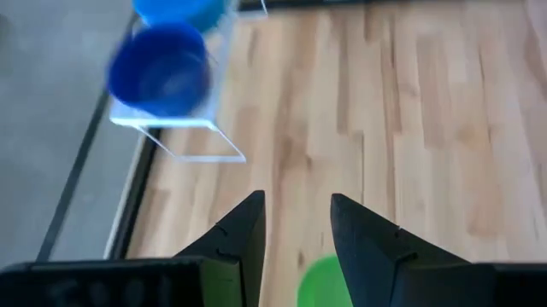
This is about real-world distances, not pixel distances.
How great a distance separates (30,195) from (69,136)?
0.398 meters

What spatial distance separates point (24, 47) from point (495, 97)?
2.948 m

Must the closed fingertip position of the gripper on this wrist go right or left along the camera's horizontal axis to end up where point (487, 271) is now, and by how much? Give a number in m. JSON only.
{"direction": "right", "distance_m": 0.019}

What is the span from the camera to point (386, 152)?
0.419 m

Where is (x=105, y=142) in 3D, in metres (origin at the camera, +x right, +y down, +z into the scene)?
(-1.001, -0.078, 1.616)

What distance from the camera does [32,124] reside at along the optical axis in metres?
1.799

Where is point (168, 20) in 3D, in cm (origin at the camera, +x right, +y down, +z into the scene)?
(-12.7, -16.1, 32.7)

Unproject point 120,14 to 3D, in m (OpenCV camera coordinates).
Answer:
(-1.167, -1.067, 2.053)

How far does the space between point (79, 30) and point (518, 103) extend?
2640 mm

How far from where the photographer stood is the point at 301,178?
16.97 inches

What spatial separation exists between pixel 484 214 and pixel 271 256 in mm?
292

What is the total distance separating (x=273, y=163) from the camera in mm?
449

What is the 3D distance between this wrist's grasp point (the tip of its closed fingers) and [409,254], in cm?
5.2

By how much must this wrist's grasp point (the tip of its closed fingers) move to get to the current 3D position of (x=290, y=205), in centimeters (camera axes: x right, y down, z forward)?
(1.1, 5.5, 30.9)

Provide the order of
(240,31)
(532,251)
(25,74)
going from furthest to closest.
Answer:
1. (25,74)
2. (240,31)
3. (532,251)

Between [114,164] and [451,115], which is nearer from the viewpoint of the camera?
[451,115]

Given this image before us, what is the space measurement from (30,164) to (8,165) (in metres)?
0.163

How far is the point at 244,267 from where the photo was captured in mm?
65

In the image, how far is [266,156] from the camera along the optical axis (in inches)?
17.96

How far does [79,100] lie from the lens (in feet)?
5.894

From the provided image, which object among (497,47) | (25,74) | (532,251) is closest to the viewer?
(532,251)

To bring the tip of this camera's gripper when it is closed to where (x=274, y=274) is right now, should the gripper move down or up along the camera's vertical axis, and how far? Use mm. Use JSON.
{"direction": "down", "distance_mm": 147}

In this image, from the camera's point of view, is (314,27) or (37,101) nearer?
(314,27)

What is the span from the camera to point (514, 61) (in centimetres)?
43.2

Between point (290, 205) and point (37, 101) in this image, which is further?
point (37, 101)

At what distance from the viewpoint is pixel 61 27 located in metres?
2.129

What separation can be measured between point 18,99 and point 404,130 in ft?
8.263
